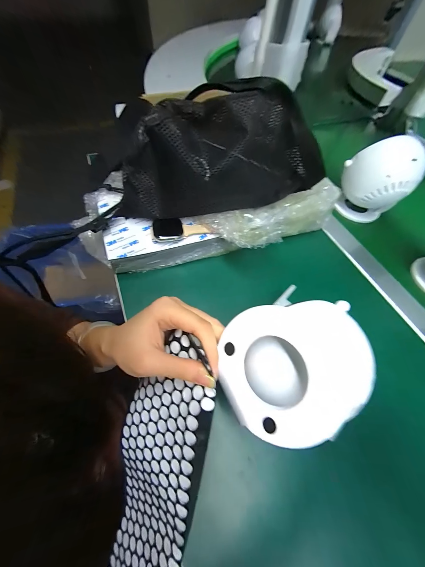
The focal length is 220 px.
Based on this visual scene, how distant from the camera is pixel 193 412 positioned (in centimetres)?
16.2

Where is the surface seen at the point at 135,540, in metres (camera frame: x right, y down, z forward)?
(-0.068, 0.227, 0.191)

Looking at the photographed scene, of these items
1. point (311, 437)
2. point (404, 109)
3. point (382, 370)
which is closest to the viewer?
point (311, 437)

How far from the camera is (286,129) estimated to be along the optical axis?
0.828 ft

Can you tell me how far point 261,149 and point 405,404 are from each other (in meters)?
0.368

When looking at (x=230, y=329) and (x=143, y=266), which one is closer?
(x=230, y=329)

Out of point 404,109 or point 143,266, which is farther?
point 404,109

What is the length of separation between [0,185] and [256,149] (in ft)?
6.240

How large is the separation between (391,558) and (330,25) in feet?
6.057

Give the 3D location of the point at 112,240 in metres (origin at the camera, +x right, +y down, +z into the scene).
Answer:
(-0.132, -0.057, 0.285)

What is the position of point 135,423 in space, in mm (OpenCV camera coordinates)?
(-67, 123, 190)

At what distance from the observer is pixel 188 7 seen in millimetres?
396

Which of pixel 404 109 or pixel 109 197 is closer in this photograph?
pixel 109 197

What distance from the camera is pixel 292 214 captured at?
1.021 ft

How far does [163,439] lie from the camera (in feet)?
0.571

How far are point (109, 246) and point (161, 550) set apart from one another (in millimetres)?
293

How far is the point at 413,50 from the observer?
1.133 metres

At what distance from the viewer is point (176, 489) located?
16.2 centimetres

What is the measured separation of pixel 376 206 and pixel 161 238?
0.374 m

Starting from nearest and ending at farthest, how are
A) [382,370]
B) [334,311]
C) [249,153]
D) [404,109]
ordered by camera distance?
[334,311]
[249,153]
[382,370]
[404,109]

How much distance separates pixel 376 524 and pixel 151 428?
9.69 inches

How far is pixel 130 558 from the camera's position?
0.187m

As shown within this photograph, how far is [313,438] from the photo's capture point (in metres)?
0.125
